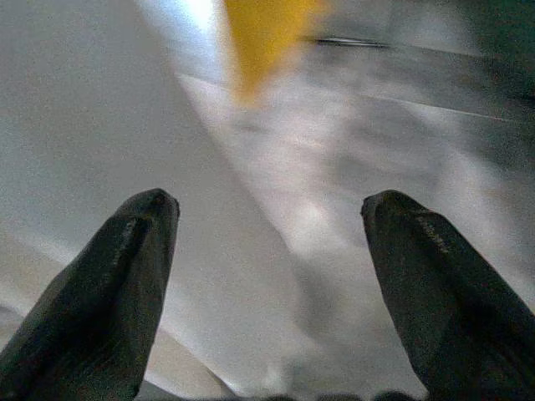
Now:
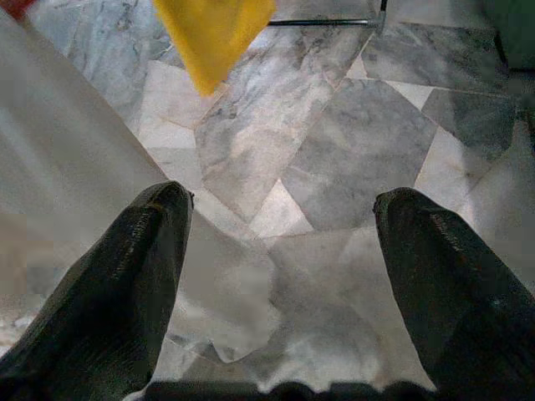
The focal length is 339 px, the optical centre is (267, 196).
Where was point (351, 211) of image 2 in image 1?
hidden
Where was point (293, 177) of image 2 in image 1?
[318, 191]
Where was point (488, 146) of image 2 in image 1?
[496, 167]
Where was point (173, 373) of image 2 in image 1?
out of view
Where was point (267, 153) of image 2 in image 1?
[289, 165]
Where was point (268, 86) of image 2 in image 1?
[284, 97]
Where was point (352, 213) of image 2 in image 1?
hidden
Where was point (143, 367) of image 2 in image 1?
on the gripper
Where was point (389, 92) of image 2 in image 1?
[401, 111]
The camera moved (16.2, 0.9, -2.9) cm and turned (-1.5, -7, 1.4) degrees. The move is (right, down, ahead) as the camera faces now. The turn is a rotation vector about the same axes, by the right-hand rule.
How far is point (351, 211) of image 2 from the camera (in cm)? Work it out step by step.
Same point in image 1: hidden, so can't triangulate
Depth by eye ≈ 79.6 cm
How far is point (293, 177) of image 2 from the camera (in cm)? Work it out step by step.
Same point in image 1: (318, 191)
Lens distortion: small
Without the rotation = (318, 191) rotated by (1.5, 7, -1.4) degrees = (361, 180)
Shift in x = 361 − 293 = 68 px
Pixels from centre = 361 − 267 = 94 px
Depth = (focal length × move right − pixels from centre × move ahead) ÷ shift = (339 × 16.2 − 94 × (-2.9)) ÷ 68 = (5491.8 − (-272.6)) ÷ 68 = 5764.4 ÷ 68 = 84.8 cm
